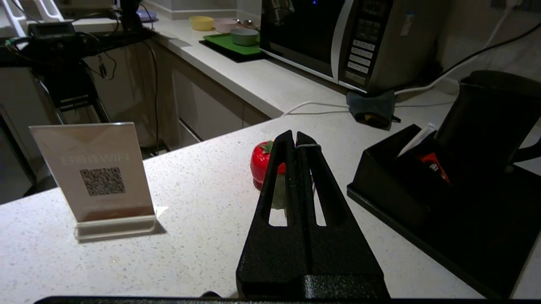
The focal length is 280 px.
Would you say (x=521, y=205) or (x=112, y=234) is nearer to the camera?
(x=112, y=234)

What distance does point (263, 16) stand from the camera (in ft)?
3.08

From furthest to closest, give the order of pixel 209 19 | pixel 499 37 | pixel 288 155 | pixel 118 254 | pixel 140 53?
pixel 140 53 > pixel 209 19 > pixel 499 37 > pixel 118 254 > pixel 288 155

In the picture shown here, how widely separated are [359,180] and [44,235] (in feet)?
1.51

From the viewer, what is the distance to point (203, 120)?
1186mm

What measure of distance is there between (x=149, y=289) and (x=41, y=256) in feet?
0.49

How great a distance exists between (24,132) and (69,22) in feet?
2.54

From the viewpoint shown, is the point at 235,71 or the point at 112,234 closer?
the point at 112,234

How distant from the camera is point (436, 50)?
883mm

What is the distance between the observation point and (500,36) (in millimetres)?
757

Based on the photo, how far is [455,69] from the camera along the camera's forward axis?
0.86m

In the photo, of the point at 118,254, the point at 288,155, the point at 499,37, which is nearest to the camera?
the point at 288,155

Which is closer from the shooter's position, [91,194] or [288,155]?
[288,155]

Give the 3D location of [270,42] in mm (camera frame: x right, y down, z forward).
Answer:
(-5, -409, 967)

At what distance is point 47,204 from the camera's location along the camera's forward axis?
40.4 cm

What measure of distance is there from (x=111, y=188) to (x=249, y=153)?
260 millimetres

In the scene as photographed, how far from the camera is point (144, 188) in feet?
1.20

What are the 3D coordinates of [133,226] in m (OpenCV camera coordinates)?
(-0.193, 0.095, 0.382)

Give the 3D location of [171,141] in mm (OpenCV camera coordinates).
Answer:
(-609, -104, 1670)

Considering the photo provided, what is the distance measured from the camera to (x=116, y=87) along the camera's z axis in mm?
1557

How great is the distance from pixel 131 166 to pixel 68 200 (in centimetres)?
9.6

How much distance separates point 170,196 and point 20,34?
103.0 centimetres

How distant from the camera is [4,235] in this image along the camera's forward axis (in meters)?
0.36
